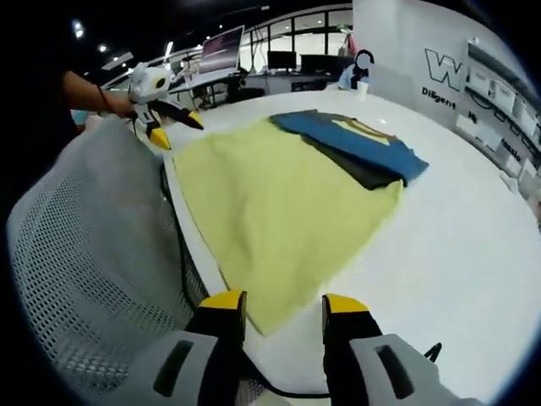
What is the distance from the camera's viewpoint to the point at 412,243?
0.151m

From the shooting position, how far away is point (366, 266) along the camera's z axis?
140mm

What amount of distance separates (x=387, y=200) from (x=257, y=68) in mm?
5814

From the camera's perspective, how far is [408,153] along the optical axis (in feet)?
0.920

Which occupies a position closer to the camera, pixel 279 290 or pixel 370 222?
pixel 279 290

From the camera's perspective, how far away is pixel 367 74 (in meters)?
1.381

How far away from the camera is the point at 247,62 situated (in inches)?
159.30

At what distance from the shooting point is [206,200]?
0.205m

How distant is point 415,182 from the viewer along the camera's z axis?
0.731ft

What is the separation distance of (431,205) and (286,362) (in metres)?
0.256

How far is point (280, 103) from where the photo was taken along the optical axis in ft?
1.765

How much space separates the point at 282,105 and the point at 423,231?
1.762 feet

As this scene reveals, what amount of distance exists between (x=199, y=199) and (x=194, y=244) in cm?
6.6

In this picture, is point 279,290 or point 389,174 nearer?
point 279,290

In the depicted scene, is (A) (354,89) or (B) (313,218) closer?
(B) (313,218)

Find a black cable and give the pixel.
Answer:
(183, 248)

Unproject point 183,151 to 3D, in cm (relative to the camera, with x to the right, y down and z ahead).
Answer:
(-19.7, -12.1, 31.1)

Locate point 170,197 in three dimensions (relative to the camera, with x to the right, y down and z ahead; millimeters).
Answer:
(-163, -21, 230)

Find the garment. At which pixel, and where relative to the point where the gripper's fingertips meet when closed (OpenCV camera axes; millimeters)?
(359, 144), offset (133, -177, 159)
